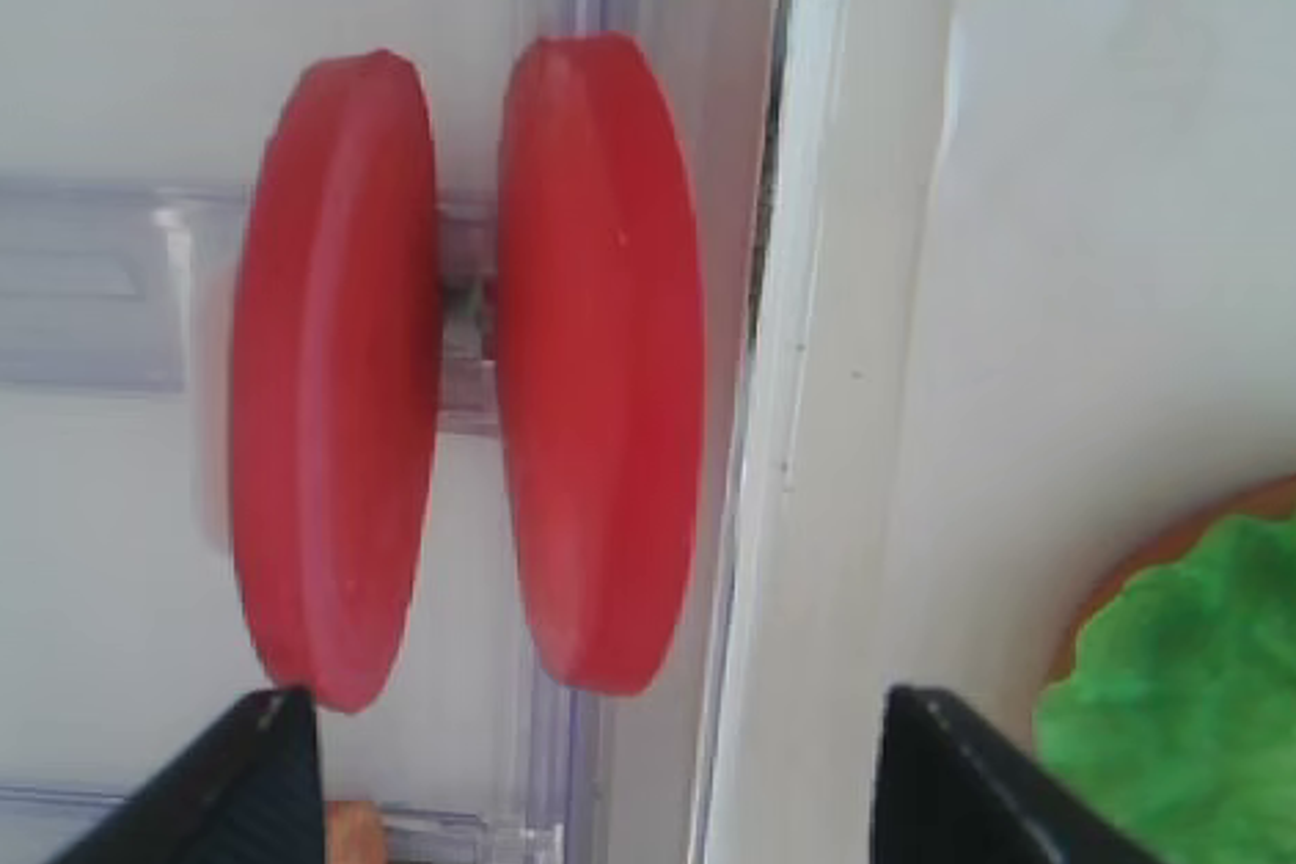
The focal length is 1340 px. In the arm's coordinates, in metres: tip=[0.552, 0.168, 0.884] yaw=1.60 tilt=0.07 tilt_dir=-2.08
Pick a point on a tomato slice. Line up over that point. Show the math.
Tomato slice: at (339, 279)
Where the gripper would land: (609, 633)
Error right in the image ≈ -0.027 m
Error up in the image ≈ 0.037 m
Image right, in the arm's axes = (cos(yaw), sin(yaw)) = (cos(1.60), sin(1.60)) = (-0.029, 1.000)
Image up, in the arm's axes = (-sin(yaw), cos(yaw)) = (-1.000, -0.029)
Move = error right × image right + error up × image up = -0.027 × (-0.029, 1.000) + 0.037 × (-1.000, -0.029) = (-0.036, -0.028) m
Target = tip + move = (0.552, 0.168) + (-0.036, -0.028) = (0.516, 0.140) m
Distance to move = √((-0.036)² + (-0.028)²) = 0.046 m
Lined up already (within 0.02 m)? 0.046 ≥ 0.02, so no
